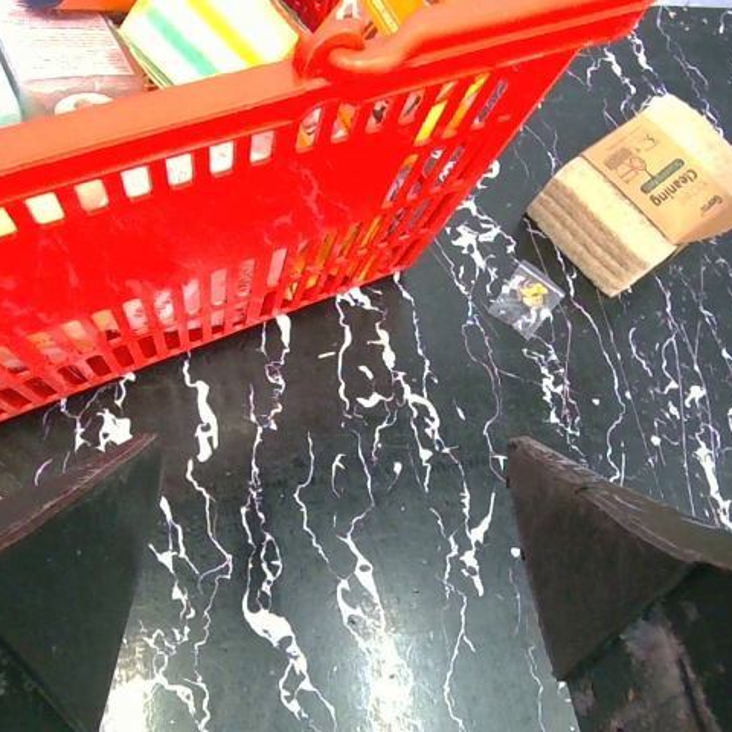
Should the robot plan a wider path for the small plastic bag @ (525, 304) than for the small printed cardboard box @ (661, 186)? no
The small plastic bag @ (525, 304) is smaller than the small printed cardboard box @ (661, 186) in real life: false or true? true
